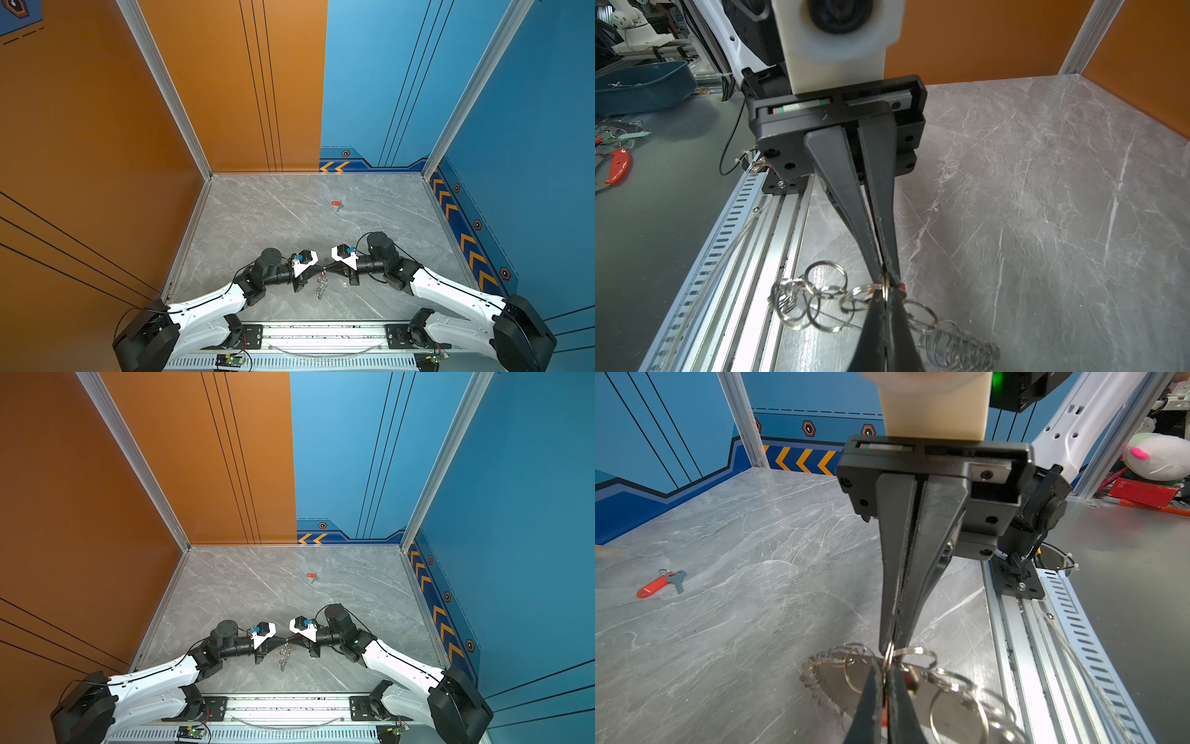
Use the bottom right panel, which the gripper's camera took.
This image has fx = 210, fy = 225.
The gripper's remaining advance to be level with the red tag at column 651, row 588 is 207 millimetres.
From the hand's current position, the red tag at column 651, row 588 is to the left.
